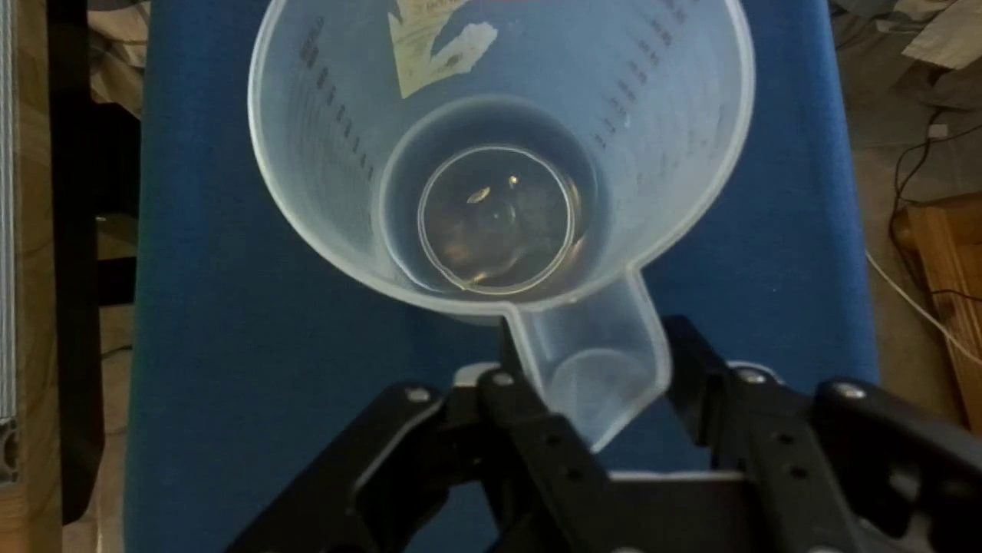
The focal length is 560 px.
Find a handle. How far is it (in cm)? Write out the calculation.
Pixel: (591, 344)
Edges: (575, 300), (622, 428)
Span in pixels = √((622 - 575)² + (428 - 300)²) = 136 px
True span ≈ 3.4 cm
Depth = focal length × true span / span in pixels = 560 × 3.4 / 136 = 14.0 cm
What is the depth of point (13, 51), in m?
0.333
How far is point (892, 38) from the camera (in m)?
1.035
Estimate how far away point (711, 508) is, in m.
0.092
